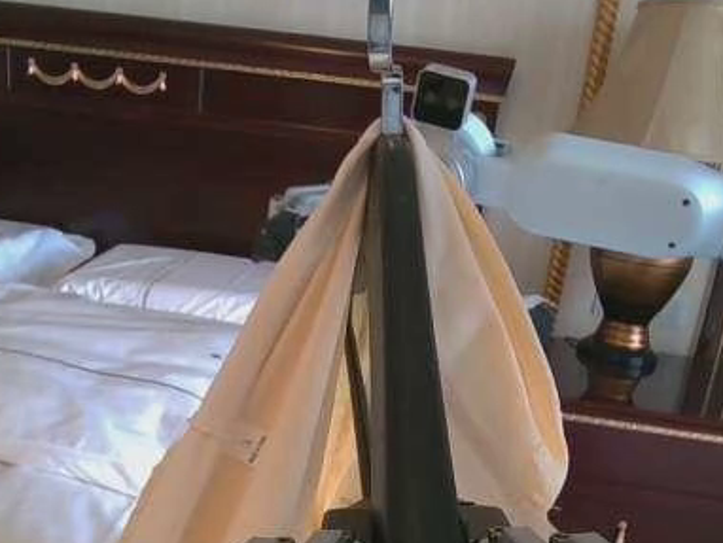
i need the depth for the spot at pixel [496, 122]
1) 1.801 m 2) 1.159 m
1)
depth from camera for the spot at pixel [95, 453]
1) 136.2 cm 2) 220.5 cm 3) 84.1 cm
3)
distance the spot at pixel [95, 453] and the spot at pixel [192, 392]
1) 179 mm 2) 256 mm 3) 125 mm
1)
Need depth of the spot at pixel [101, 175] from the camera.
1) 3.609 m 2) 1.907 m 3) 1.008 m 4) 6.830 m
2)
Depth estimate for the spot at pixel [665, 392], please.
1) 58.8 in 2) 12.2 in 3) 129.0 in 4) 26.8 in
1)
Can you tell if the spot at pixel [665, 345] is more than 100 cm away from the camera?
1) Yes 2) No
1)
